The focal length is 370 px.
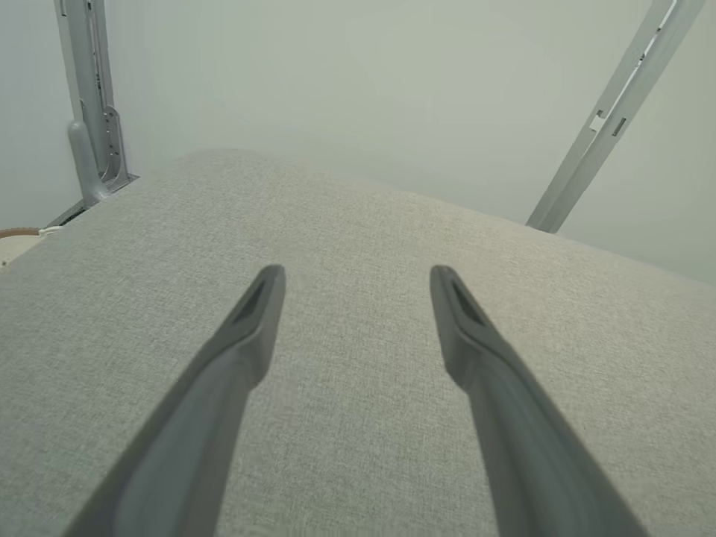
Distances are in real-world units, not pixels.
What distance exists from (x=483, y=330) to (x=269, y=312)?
49 millimetres

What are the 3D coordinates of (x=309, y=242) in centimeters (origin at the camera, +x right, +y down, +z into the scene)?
(-4.6, -2.4, 34.1)

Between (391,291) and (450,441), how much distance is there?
12.5 cm

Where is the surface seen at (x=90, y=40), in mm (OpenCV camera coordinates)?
(-521, -445, 654)

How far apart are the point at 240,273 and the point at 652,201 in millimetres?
850

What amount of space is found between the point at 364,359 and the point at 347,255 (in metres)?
0.112

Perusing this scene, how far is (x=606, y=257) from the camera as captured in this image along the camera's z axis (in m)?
0.485

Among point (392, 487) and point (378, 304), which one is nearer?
point (392, 487)

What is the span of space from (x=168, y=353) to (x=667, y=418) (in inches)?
14.34

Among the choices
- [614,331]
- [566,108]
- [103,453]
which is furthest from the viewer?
[566,108]

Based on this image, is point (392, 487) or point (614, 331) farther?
point (614, 331)

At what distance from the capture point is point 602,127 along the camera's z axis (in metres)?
0.682

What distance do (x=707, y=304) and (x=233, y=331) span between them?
0.585m

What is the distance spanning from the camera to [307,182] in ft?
1.469

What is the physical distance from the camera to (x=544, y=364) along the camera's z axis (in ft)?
0.945

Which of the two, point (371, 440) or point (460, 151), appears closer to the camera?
point (371, 440)

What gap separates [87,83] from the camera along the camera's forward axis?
2.235ft

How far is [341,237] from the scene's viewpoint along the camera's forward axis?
0.358 meters

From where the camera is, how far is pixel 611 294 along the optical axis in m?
0.394

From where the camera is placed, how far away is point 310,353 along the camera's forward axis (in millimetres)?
249

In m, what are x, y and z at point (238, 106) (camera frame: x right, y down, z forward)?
(-0.255, -0.346, 0.752)

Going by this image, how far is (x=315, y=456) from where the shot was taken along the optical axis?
0.672 ft

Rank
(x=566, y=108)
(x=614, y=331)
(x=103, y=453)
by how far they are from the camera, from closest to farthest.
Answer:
1. (x=103, y=453)
2. (x=614, y=331)
3. (x=566, y=108)
